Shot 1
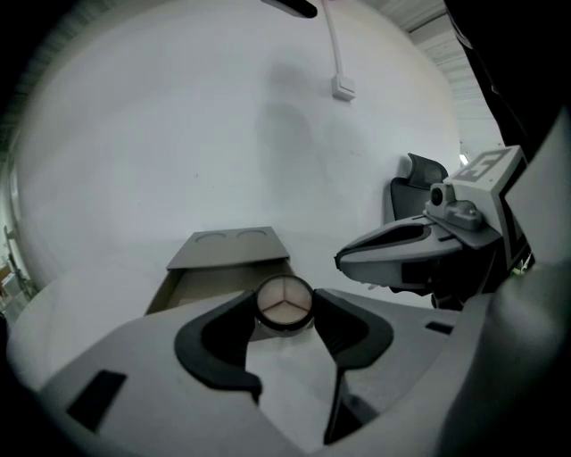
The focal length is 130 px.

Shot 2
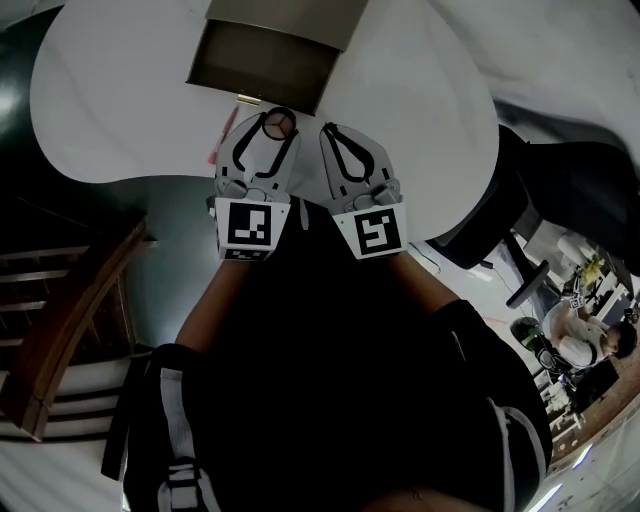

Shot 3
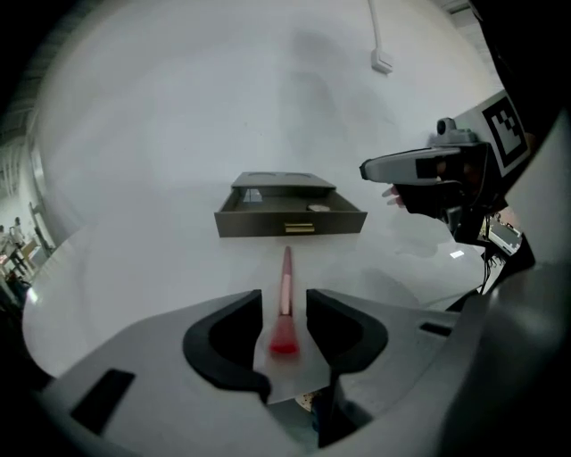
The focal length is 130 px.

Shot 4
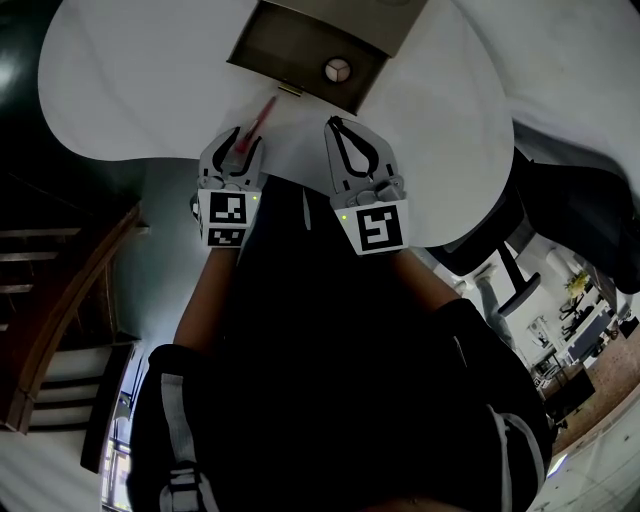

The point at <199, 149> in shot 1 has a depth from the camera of 36 cm.
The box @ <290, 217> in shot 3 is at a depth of 19 cm.
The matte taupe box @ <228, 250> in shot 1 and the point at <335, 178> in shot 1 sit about 45 cm from each other.
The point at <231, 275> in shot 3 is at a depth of 14 cm.
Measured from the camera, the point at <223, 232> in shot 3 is 19 cm away.
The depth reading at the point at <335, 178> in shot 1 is 48 cm.
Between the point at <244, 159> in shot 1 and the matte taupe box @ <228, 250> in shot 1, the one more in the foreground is the matte taupe box @ <228, 250> in shot 1.
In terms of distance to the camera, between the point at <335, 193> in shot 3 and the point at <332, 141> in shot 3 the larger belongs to the point at <332, 141> in shot 3.
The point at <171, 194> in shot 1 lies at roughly 37 cm from the camera.
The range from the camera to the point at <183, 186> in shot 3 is 49 cm.
